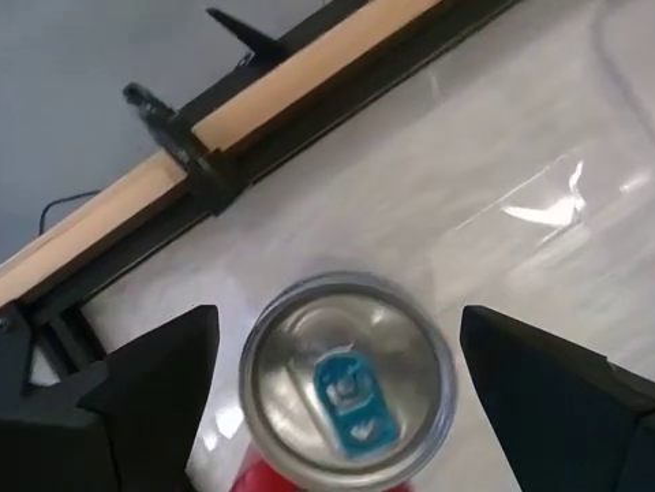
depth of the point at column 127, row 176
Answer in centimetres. 23.5 centimetres or so.
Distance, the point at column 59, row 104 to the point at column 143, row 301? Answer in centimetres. I'd say 12.8 centimetres.
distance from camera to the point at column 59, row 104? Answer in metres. It's 0.255 metres away.
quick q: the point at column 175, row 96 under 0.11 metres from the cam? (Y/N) N
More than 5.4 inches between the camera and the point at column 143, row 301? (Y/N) Y
